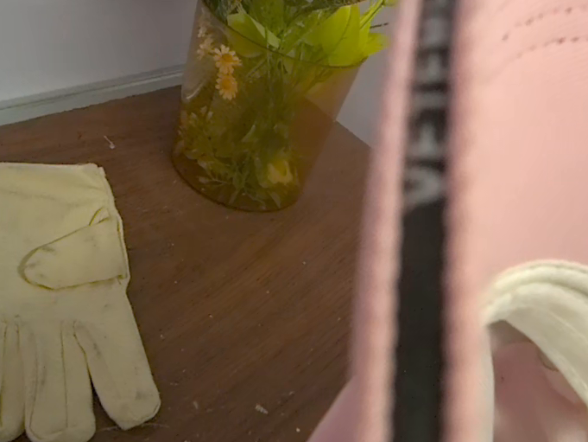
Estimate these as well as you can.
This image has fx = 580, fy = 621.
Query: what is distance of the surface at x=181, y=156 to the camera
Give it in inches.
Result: 22.7 inches, roughly.
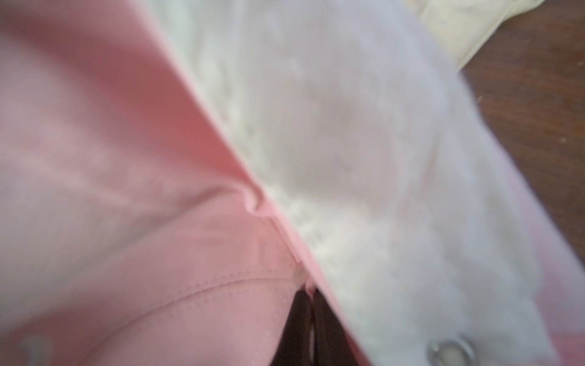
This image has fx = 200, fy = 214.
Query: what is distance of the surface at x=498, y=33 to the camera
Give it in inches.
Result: 4.7 inches, roughly.
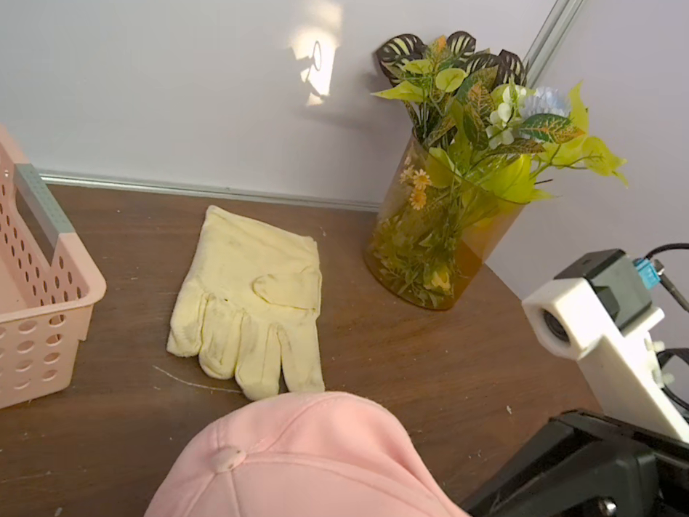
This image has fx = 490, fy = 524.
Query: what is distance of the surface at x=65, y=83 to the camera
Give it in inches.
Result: 19.5 inches, roughly.
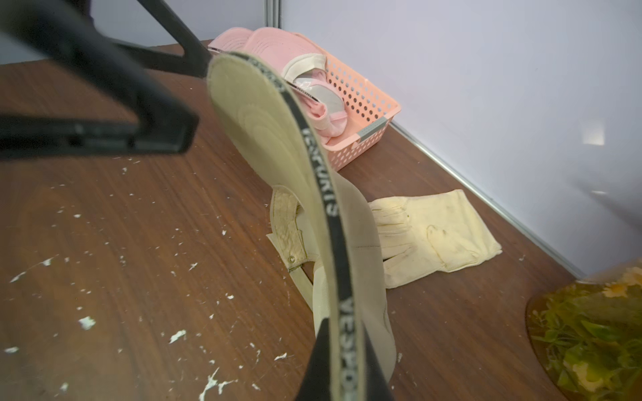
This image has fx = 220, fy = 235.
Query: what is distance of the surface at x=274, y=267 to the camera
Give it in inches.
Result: 11.8 inches, roughly.
